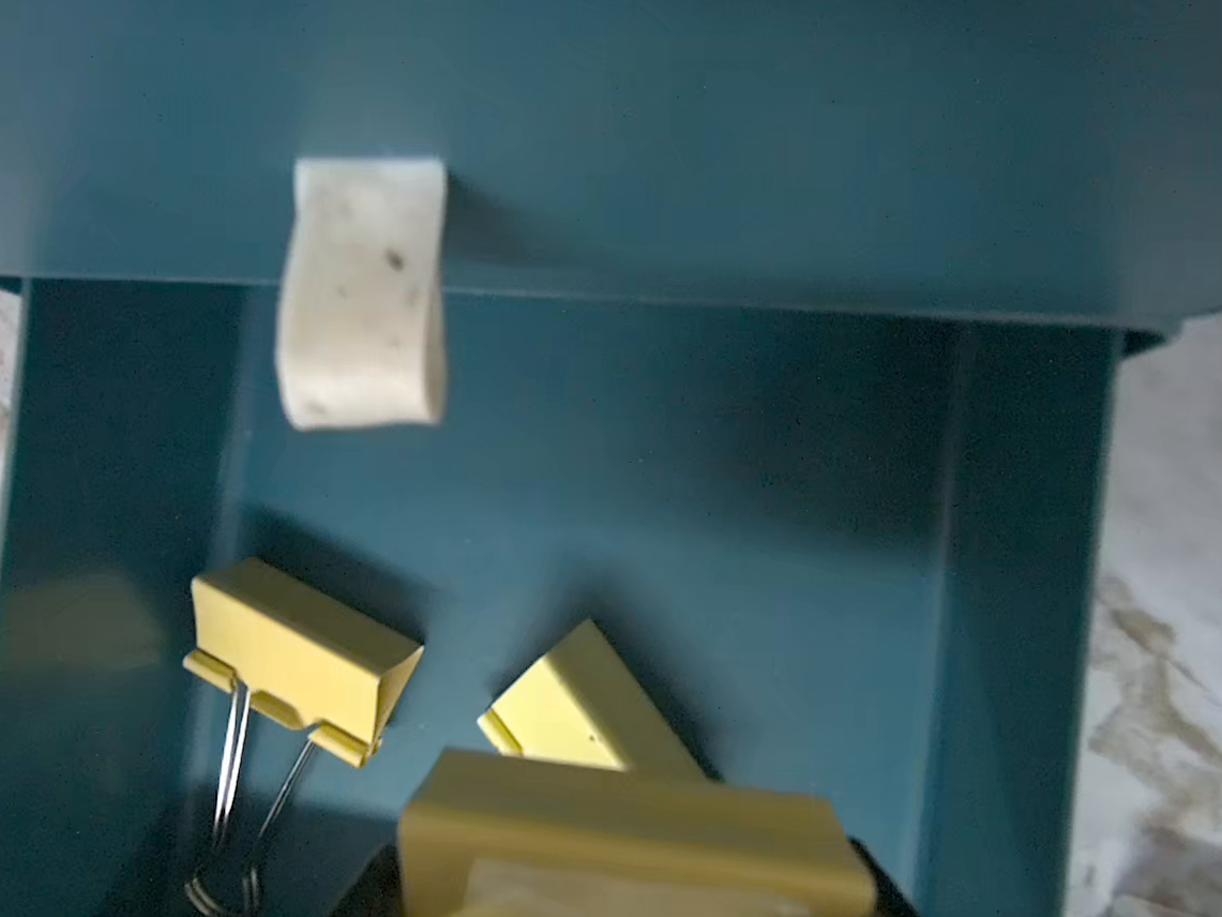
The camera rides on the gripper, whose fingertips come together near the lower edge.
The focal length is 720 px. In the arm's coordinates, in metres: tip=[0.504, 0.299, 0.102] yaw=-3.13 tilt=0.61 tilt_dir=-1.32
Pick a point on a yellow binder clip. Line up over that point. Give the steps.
Yellow binder clip: pixel (305, 663)
Going straight down, the gripper lands at: (626, 879)
Offset right in the image: about -0.084 m
Offset up in the image: about 0.017 m
Image right, in the arm's axes = (cos(yaw), sin(yaw)) = (cos(-3.13), sin(-3.13)) = (-1.000, -0.012)
Image up, in the arm's axes = (-sin(yaw), cos(yaw)) = (0.012, -1.000)
Move = offset right * image right + offset up * image up = -0.084 * (-1.000, -0.012) + 0.017 * (0.012, -1.000) = (0.084, -0.016) m
New position = tip + move = (0.504, 0.299) + (0.084, -0.016) = (0.588, 0.283) m
Distance to move = sqrt(0.084^2 + (-0.016)^2) = 0.086 m
Lined up before the move (within 0.02 m)? 0.086 >= 0.02, so no
